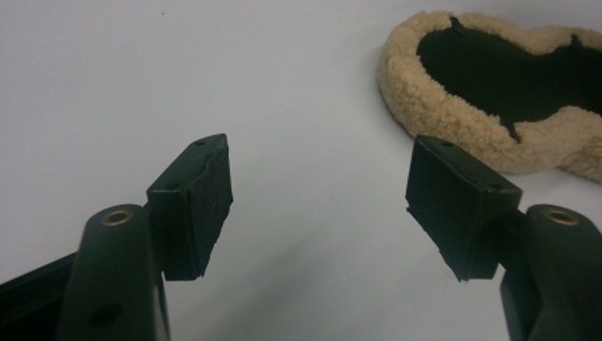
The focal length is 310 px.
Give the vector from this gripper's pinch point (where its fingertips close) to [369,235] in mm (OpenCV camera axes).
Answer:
(29, 36, 43)

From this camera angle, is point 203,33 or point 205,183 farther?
point 203,33

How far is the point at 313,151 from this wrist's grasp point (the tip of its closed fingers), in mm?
68

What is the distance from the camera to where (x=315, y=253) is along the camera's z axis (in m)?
0.14

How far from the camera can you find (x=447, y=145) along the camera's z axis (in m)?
0.10

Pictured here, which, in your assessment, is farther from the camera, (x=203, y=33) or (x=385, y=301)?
(x=203, y=33)

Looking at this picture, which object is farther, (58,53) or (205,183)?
(58,53)

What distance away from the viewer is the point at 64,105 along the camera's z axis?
17.2cm

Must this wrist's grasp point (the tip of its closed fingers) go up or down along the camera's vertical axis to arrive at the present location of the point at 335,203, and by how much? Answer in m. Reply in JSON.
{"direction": "down", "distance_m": 0.022}

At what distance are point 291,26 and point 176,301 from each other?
214 mm

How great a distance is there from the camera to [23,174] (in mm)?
146

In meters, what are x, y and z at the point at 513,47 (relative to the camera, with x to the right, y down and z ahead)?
(0.148, -0.086, 0.213)

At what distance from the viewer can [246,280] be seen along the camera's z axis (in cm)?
13.1

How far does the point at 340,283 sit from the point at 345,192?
4.7 centimetres

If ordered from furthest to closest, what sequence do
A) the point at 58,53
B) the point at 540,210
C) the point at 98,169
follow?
1. the point at 58,53
2. the point at 98,169
3. the point at 540,210

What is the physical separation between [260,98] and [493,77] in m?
0.15

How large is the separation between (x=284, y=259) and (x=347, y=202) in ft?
0.14

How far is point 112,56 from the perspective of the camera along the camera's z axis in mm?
200

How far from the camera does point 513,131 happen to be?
165 millimetres

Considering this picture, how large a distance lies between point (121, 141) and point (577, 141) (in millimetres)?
248

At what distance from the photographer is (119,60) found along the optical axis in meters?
0.20

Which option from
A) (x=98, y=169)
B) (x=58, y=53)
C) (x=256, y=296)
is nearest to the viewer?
(x=256, y=296)

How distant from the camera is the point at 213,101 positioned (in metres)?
0.19

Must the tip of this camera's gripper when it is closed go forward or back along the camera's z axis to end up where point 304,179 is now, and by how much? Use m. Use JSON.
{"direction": "forward", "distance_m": 0.056}

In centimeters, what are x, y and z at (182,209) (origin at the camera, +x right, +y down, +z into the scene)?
(-2.8, 0.9, 7.3)

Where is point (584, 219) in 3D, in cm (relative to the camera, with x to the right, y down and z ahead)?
(6.4, 1.1, 6.9)

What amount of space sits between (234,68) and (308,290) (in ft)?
0.49
